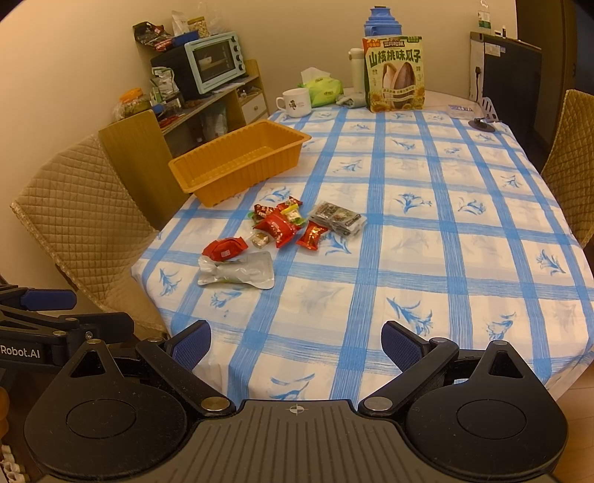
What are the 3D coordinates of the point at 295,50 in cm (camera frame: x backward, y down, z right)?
(-126.2, -117.6, -0.7)

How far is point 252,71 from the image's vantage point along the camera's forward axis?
4.605 ft

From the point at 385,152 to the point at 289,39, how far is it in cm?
121.0

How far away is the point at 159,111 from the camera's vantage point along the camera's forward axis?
3.494ft

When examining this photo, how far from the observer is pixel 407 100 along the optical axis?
0.720 metres

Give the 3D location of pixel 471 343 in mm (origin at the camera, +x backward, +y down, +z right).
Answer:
(-259, 97, 199)

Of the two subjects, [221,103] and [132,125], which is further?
[221,103]

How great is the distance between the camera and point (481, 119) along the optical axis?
0.615m

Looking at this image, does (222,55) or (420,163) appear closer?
(420,163)

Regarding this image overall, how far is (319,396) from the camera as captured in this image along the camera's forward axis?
259mm

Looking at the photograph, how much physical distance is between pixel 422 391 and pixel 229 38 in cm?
173.5

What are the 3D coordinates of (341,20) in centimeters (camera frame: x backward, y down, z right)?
(-105.4, -124.2, 23.6)

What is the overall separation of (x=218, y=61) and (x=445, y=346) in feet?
5.411

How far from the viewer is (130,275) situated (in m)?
0.939

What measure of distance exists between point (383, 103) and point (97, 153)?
1.038m

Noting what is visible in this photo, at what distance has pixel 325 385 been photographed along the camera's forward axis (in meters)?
0.266

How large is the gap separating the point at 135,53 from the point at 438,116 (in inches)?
56.82

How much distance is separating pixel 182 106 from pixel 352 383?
1287mm

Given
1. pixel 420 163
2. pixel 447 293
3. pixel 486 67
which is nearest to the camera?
pixel 447 293

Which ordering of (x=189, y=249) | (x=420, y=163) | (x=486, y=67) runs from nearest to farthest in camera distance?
(x=189, y=249) < (x=420, y=163) < (x=486, y=67)

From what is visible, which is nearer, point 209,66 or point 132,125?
point 132,125

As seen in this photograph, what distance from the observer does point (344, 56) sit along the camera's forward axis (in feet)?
3.981

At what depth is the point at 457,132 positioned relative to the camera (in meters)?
0.603
